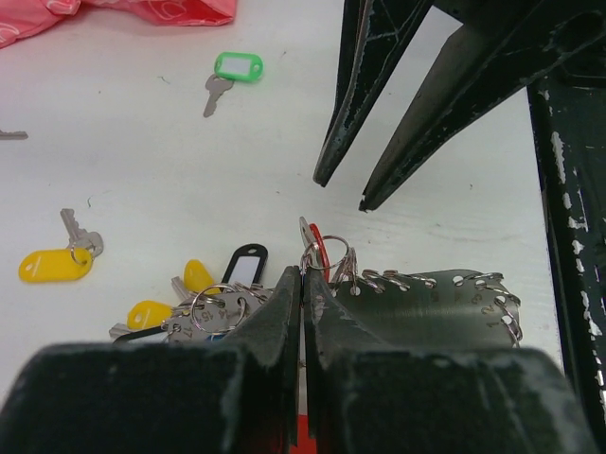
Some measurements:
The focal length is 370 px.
Operator: Which side edge of the frame is the yellow-tagged key at [53, 265] farthest from: left or right?
Robot: right
Operator: Would the yellow-tagged key at [53, 265] appear on the right or left if this photo were shown unmirrored?
Robot: left
